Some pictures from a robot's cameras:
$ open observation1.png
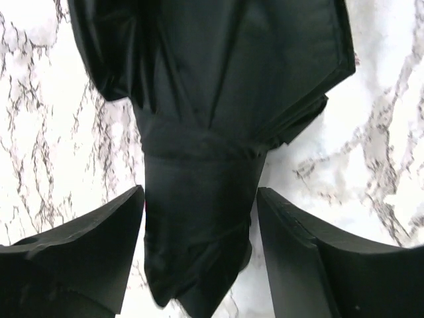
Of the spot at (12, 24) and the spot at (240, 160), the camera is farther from the spot at (12, 24).
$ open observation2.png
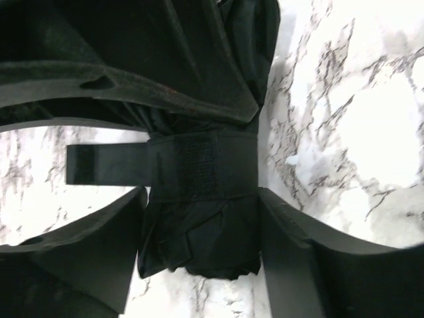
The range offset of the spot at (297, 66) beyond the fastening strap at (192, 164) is 0.036 metres.
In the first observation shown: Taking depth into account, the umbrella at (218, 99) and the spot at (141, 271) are 0.134 metres apart.
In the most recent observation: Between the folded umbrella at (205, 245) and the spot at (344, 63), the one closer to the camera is the folded umbrella at (205, 245).
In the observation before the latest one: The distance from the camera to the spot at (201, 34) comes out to 0.101 metres.
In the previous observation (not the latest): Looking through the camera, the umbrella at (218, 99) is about 0.103 metres away.
